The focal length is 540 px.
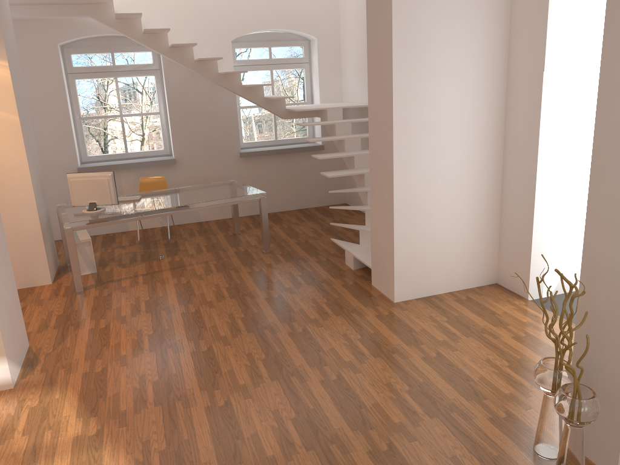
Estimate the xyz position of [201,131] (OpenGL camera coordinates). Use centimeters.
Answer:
(-160, 148, -789)

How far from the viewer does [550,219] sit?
15.5 ft

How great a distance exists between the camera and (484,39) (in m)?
4.59

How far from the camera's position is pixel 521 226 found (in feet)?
15.9

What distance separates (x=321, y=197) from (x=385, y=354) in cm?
493

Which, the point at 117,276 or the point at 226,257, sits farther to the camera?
the point at 226,257

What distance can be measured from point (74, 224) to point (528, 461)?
4.60m

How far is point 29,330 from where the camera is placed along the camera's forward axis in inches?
189

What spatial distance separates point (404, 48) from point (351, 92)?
12.3ft

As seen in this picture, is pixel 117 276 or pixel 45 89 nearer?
pixel 117 276

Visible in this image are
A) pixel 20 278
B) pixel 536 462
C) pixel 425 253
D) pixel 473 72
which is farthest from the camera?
pixel 20 278

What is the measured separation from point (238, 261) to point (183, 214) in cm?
216

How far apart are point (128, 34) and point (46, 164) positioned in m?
2.14

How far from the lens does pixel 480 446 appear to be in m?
3.03

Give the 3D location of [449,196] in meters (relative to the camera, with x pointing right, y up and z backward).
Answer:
(1.27, 0.33, -4.87)

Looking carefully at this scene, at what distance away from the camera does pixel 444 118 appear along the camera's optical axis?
4.65 meters

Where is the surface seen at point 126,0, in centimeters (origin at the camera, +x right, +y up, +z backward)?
(-244, 309, -715)

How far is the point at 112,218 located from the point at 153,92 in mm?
4573

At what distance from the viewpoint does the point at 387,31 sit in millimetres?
4388

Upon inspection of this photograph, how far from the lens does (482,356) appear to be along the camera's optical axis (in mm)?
3971

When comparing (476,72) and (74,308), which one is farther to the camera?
(74,308)

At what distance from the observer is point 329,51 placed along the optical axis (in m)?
8.19

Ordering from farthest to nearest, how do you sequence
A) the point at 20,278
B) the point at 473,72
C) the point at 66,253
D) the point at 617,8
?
the point at 66,253, the point at 20,278, the point at 473,72, the point at 617,8
